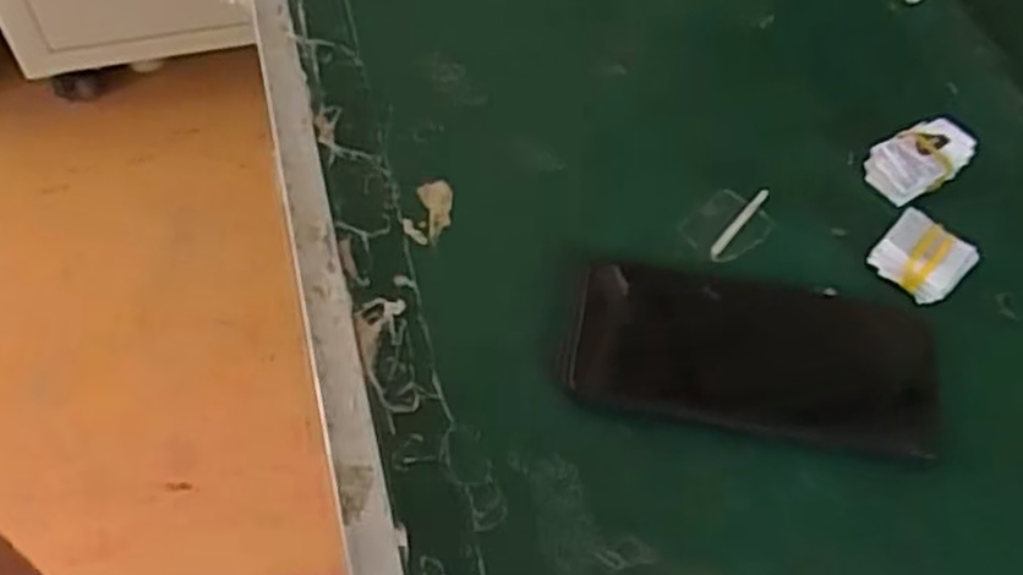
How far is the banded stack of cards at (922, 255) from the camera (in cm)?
43.6
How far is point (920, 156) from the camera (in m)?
0.456
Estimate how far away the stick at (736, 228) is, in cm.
46.1
